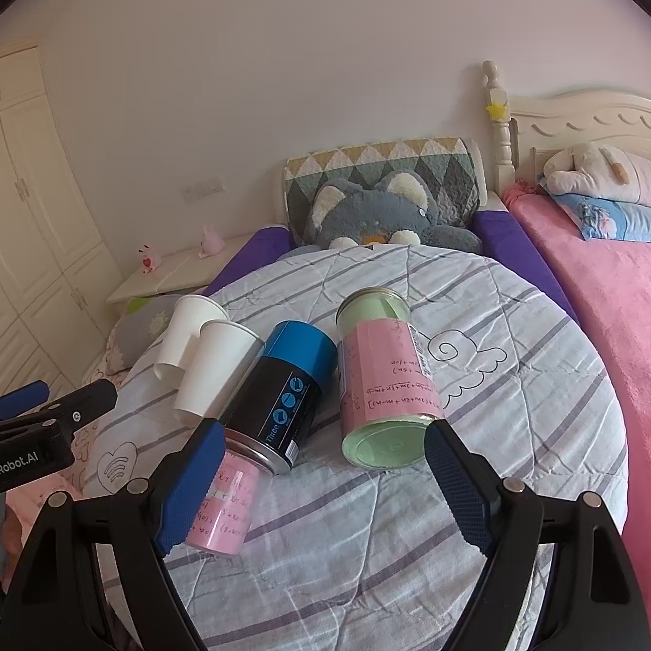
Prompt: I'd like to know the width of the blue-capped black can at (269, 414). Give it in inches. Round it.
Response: 2 inches.

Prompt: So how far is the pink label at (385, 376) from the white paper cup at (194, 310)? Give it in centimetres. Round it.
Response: 22 centimetres.

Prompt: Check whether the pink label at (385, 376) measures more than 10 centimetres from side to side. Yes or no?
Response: No.

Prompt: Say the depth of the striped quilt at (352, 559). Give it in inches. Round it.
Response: 6 inches.

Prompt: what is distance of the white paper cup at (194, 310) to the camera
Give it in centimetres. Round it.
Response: 31 centimetres.

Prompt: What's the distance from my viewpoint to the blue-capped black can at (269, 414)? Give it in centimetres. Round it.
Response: 19 centimetres.

